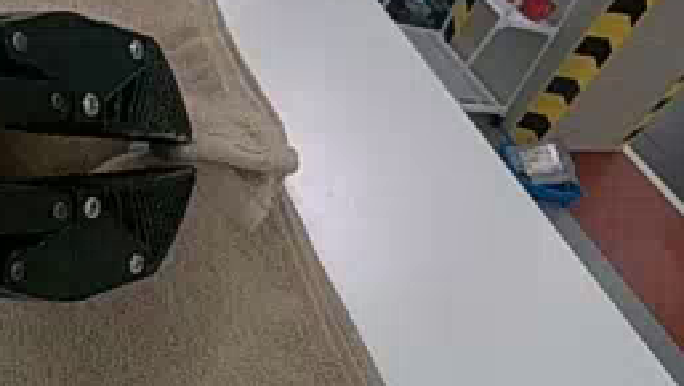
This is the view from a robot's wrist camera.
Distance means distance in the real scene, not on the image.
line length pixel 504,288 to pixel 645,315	5.9 ft
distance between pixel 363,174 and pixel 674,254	7.6 ft
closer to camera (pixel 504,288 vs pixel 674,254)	pixel 504,288
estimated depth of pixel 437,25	9.0 ft
